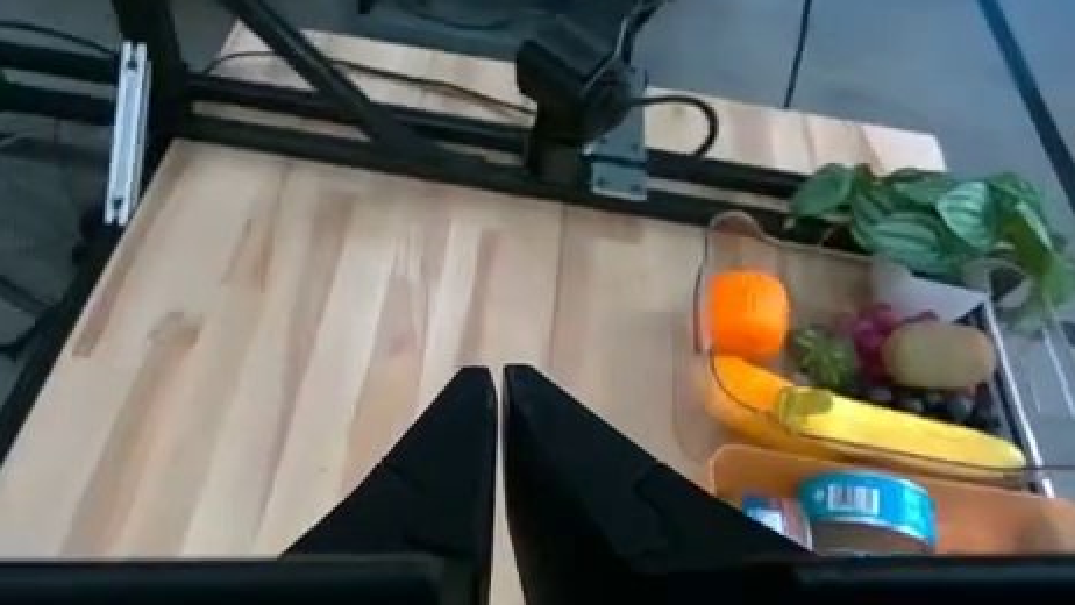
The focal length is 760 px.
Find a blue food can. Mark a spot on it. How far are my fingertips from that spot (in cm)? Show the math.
Where the fingertips would meet: pixel (513, 407), depth ~ 10.9 cm
Blue food can: pixel (871, 513), depth ~ 46.4 cm
Forward = object depth - fingertip depth = 46.4 - 10.9 = 35.5 cm
Right of the fingertips ~ 25.6 cm
Down from the fingertips ~ 12.6 cm
Straight-line distance = sqrt(forward**2 + right**2 + down**2) = sqrt(35.5**2 + 25.6**2 + 12.6**2) = 45.5 cm
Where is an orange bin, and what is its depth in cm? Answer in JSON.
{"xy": [994, 520], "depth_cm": 52.3}
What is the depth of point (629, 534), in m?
0.062
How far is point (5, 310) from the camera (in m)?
1.496
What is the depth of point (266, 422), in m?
0.556
